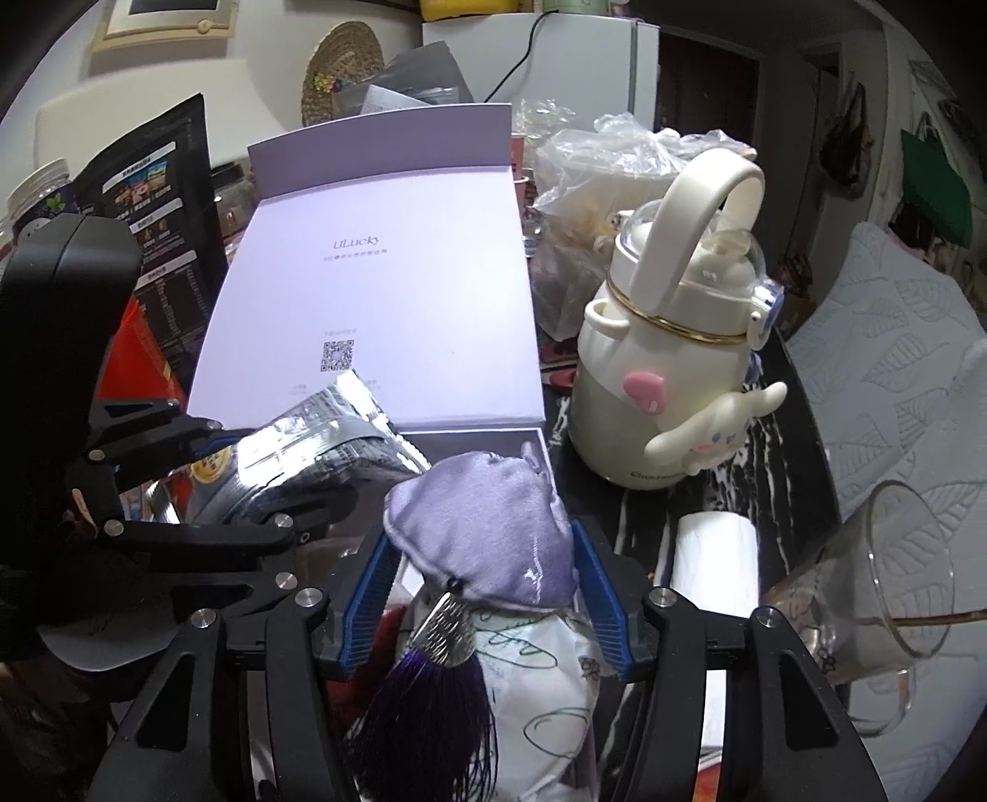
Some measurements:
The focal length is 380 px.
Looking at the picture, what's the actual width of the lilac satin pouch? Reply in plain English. Just about 2.1 inches.
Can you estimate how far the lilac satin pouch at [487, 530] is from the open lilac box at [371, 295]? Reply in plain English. My estimate is 6.8 inches.
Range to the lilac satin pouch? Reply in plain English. Estimated at 3.8 inches.
